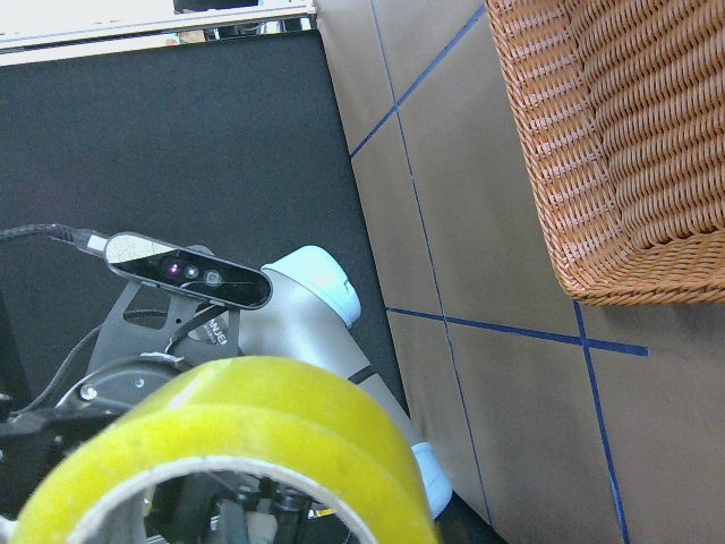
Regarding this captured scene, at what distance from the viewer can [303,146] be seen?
1337 mm

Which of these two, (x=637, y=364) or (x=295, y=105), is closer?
(x=637, y=364)

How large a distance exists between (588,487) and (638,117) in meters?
0.447

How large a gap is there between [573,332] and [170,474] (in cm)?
56.1

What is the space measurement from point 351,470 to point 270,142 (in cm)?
128.9

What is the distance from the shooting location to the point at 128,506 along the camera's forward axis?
0.364 ft

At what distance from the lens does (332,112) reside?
1353mm

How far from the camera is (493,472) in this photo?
0.914 metres

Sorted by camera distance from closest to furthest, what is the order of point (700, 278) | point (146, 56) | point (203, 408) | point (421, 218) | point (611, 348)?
point (203, 408) < point (700, 278) < point (611, 348) < point (421, 218) < point (146, 56)

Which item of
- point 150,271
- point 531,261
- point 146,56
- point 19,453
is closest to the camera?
point 19,453

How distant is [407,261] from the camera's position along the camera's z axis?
1097 millimetres

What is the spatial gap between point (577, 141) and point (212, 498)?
0.416 m

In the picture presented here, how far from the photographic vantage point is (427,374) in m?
1.150

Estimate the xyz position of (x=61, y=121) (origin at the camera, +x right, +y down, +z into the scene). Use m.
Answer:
(-0.709, -0.348, 1.226)

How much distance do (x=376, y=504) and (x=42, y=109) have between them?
1.408 m

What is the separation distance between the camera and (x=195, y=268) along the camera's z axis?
299 mm

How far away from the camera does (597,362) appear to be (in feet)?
1.849

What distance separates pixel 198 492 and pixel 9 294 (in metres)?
1.176

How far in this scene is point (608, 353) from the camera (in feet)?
1.777

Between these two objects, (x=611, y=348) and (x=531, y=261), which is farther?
(x=531, y=261)

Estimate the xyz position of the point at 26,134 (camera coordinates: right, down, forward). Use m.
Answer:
(-0.783, -0.316, 1.212)

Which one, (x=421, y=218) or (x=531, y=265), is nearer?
(x=531, y=265)

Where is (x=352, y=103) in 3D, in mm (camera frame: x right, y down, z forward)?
(-26, -386, 1214)
